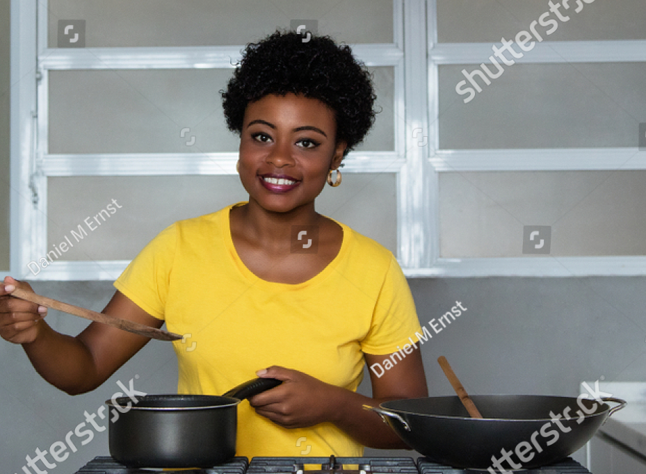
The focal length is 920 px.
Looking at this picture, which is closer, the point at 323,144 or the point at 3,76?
the point at 323,144

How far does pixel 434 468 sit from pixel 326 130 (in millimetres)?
680

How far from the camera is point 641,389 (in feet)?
9.65

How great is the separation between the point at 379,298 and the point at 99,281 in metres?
1.56

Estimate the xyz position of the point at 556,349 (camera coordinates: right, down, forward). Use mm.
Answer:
(763, 367, 3028)

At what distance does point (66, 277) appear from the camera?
3078 millimetres

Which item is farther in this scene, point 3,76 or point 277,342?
point 3,76

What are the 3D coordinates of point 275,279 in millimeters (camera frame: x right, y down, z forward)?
(-88, 80, 1714)

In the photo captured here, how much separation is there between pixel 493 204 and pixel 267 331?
63.0 inches

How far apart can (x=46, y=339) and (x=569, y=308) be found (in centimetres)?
200

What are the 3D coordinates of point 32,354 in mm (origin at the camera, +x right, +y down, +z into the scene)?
(-472, 190, 1478)

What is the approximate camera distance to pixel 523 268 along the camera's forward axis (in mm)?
3069

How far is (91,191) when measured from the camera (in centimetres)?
312

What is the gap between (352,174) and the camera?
10.1 ft

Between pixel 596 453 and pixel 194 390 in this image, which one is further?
pixel 596 453

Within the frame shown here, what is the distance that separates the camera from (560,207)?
3.09 metres

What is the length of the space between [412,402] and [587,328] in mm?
1879

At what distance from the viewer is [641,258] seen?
3064mm

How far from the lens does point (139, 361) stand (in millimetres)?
2998

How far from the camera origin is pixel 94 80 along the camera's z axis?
3.14 m

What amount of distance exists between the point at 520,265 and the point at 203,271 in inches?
63.4
